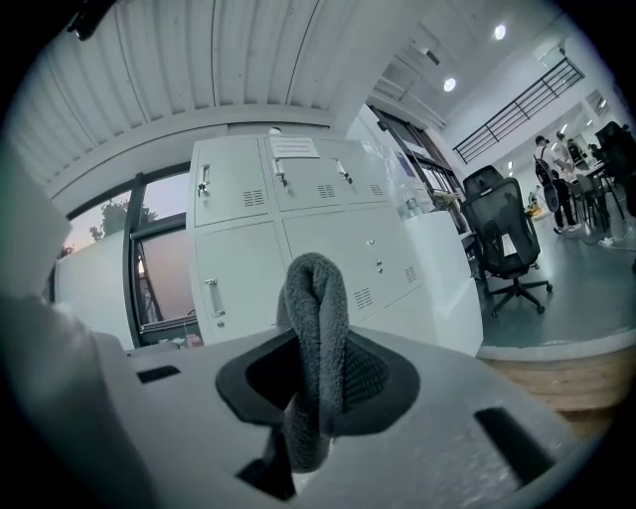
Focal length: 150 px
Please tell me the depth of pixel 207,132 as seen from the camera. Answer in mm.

990 millimeters

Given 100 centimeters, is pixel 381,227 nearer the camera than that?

yes

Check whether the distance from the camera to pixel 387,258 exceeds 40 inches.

no

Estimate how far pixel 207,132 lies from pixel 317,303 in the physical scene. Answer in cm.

178.7 centimeters

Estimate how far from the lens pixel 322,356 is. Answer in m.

0.078 meters

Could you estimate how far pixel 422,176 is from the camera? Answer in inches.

97.6 inches

